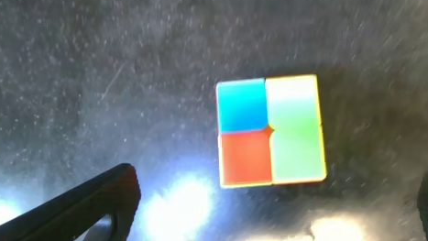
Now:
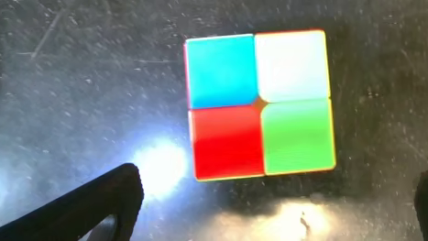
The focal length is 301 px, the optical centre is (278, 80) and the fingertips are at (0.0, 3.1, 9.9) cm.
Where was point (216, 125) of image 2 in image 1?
[238, 146]
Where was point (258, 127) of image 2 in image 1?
[268, 147]
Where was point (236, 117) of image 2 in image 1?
[252, 140]
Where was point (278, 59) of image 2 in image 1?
[281, 97]
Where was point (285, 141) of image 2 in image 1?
[287, 157]
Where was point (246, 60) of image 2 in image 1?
[260, 98]
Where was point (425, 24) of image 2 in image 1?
[407, 67]
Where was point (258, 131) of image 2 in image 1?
[268, 150]
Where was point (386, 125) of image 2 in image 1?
[378, 152]
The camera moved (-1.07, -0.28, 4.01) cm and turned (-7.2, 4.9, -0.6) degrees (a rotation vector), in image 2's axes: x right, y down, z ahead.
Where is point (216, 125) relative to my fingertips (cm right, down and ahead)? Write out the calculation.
Match in image 1: (238, 146)
Lens distortion: small
With the camera's turn undone = (238, 146) rotated by (7.2, -4.9, 0.6) degrees = (212, 107)
Shift in y = 107 - 125 = -18 px
Pixels from centre = 107 - 80 = 27 px
Depth = (focal length · move down - pixels from centre · move ahead) / shift = (301 · (-0.28) - 27 · 4.01) / (-18) = (-84.28 - 108.27) / (-18) = -192.55 / (-18) = 10.7 cm
Right of the camera = (x - centre x) · depth / focal length = (216 - 278) · 10.7 / 301 = -2.2 cm
Down from the camera = (y - centre y) · depth / focal length = (125 - 80) · 10.7 / 301 = 1.6 cm
From the fingertips = (right, down, depth) - fingertips = (-2.2, 1.6, 10.7) - (0.0, 3.1, 9.9) = (-2.2, -1.5, 0.8) cm
Would closing now pinch that exact spot? maybe
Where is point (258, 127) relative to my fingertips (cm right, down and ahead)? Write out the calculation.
Match in image 1: (268, 147)
Lens distortion: small
With the camera's turn undone = (268, 147) rotated by (7.2, -4.9, 0.6) degrees = (242, 108)
Shift in y = 108 - 127 = -19 px
Pixels from centre = 108 - 80 = 28 px
Depth = (focal length · move down - pixels from centre · move ahead) / shift = (301 · (-0.28) - 28 · 4.01) / (-19) = (-84.28 - 112.28) / (-19) = -196.56 / (-19) = 10.3 cm
Right of the camera = (x - centre x) · depth / focal length = (258 - 278) · 10.3 / 301 = -0.7 cm
Down from the camera = (y - centre y) · depth / focal length = (127 - 80) · 10.3 / 301 = 1.6 cm
From the fingertips = (right, down, depth) - fingertips = (-0.7, 1.6, 10.3) - (0.0, 3.1, 9.9) = (-0.7, -1.5, 0.4) cm
Would closing now pinch that exact spot? maybe
